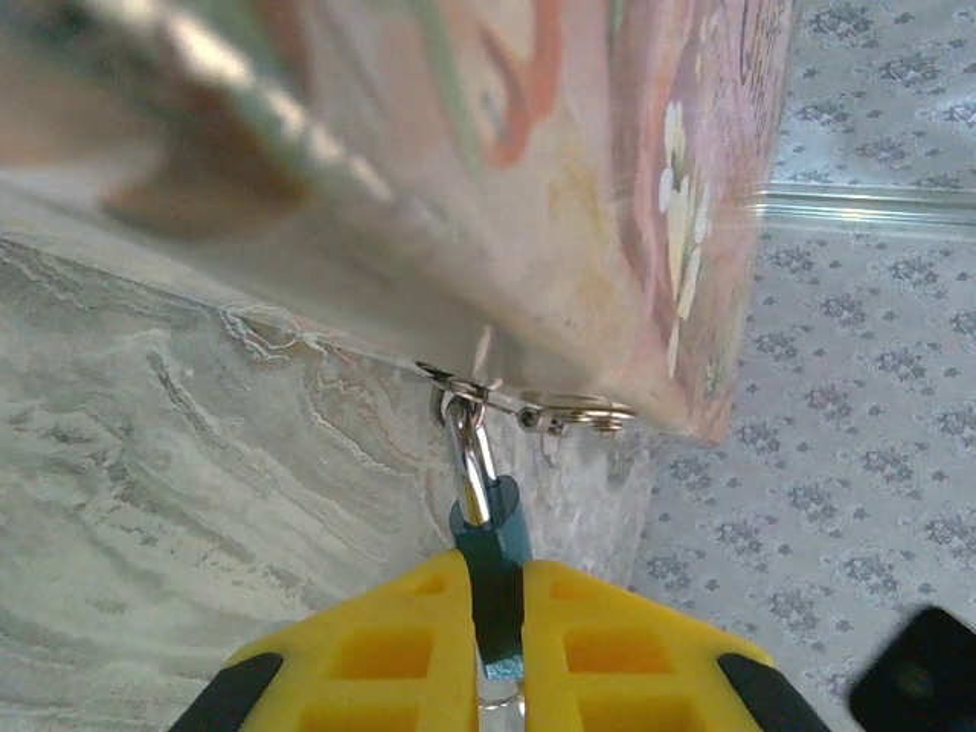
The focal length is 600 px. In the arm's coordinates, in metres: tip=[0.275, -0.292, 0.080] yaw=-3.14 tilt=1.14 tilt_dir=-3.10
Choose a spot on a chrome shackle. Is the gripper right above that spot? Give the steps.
Chrome shackle: at (475, 458)
Where the gripper would land: (199, 486)
Gap right in the image: about 0.004 m
Gap up in the image: about 0.021 m
Image right, in the arm's axes = (cos(yaw), sin(yaw)) = (cos(-3.14), sin(-3.14)) = (-1.000, -0.002)
Image up, in the arm's axes = (-sin(yaw), cos(yaw)) = (0.002, -1.000)
Move = gap right * image right + gap up * image up = 0.004 * (-1.000, -0.002) + 0.021 * (0.002, -1.000) = (-0.004, -0.021) m
New position = tip + move = (0.275, -0.292) + (-0.004, -0.021) = (0.271, -0.313) m
Length of the move = sqrt((-0.004)^2 + (-0.021)^2) = 0.021 m
Lined up (within 0.02 m)? 0.021 >= 0.02, so no
